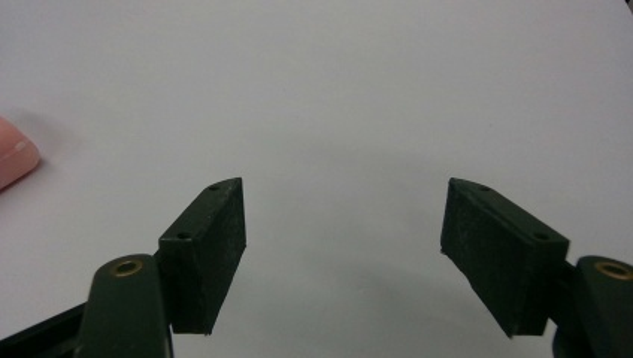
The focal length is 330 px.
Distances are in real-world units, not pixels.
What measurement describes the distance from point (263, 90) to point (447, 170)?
11.5 cm

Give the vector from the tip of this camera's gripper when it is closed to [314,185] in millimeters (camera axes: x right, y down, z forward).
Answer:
(-10, -3, 40)

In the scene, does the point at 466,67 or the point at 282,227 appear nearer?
the point at 282,227

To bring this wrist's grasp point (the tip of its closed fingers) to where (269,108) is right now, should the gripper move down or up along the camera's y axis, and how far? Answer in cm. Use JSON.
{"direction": "up", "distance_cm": 4.7}

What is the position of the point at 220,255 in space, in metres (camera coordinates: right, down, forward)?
(-0.023, 0.018, 0.077)

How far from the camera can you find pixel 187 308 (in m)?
0.068

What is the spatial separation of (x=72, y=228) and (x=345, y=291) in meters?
0.118

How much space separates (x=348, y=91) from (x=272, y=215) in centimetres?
9.6

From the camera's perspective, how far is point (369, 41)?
23.5cm

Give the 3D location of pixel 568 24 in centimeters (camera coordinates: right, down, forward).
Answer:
(20.0, -12.2, 25.5)

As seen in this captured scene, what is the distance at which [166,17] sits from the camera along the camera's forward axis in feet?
0.834

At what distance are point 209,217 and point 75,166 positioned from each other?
0.416ft

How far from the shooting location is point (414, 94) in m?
0.197

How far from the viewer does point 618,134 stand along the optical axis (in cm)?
17.7

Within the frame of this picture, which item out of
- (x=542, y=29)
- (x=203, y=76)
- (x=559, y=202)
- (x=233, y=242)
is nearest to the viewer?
(x=233, y=242)

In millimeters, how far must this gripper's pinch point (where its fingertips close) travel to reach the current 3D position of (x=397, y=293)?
44

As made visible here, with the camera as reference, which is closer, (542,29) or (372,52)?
(372,52)

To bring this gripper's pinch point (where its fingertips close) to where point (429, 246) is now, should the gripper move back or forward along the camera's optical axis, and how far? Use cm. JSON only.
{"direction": "forward", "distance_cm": 2.1}

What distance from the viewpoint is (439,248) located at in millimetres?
133

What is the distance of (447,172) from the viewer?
6.25 inches

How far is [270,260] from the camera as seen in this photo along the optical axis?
13.0 cm

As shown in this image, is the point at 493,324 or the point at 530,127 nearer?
the point at 493,324

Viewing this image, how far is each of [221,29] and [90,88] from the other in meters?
0.100

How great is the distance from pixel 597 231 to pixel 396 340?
0.103m

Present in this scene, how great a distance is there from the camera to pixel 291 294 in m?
0.121

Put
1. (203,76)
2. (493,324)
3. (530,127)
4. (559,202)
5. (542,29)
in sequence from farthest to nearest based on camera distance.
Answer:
(542,29) > (203,76) > (530,127) > (559,202) > (493,324)

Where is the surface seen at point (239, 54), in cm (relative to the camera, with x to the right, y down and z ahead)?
(-5.2, -8.5, 22.1)
